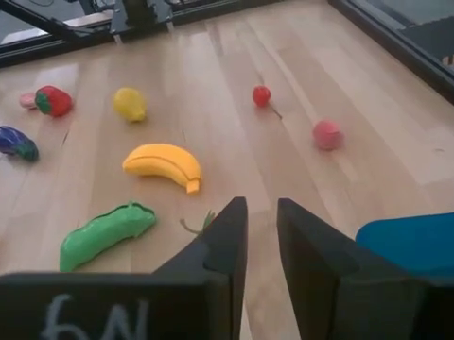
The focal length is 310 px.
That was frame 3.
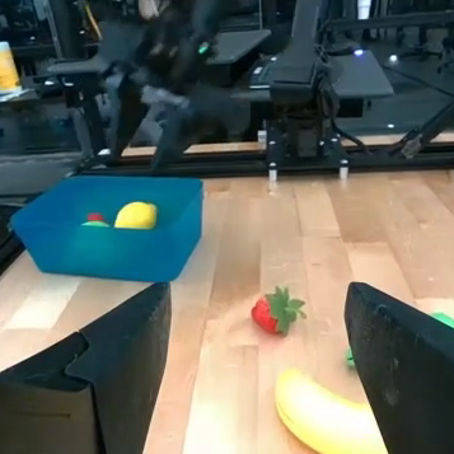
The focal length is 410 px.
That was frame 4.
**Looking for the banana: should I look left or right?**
Right.

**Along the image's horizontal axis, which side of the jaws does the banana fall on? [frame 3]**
Left.

